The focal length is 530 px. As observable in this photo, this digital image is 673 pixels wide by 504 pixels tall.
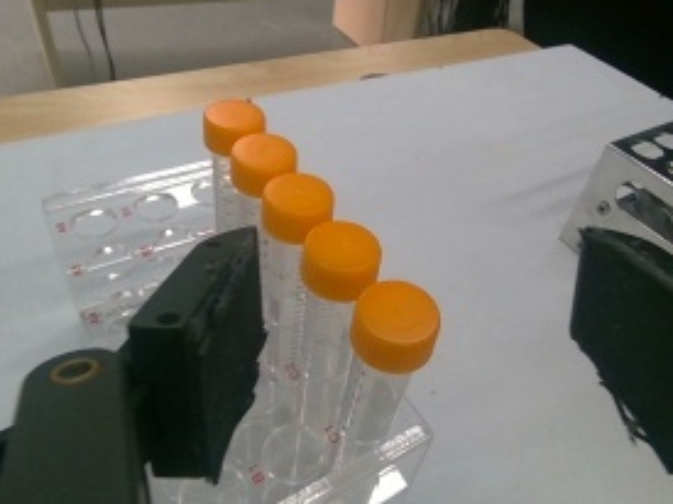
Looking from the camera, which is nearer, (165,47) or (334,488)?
(334,488)

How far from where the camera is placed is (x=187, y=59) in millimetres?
1984

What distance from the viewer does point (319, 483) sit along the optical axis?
147mm

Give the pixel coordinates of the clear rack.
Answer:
[108, 238]

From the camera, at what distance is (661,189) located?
0.901ft

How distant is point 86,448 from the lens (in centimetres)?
5.8

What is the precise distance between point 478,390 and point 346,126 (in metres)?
0.241

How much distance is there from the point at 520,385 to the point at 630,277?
191 millimetres

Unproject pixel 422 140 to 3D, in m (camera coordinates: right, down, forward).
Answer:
(0.067, -0.087, 0.413)

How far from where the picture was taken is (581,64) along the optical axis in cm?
55.8

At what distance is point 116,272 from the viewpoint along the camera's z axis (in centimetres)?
19.4

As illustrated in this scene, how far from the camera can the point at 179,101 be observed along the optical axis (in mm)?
457

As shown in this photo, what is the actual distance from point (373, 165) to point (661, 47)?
102.2 cm

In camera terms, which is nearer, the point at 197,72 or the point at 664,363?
the point at 664,363

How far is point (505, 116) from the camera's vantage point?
1.495 ft

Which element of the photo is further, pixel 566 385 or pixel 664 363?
pixel 566 385

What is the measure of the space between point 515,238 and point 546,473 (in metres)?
0.156

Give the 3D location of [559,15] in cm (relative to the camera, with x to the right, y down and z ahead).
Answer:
(57.0, -60.5, 133.0)
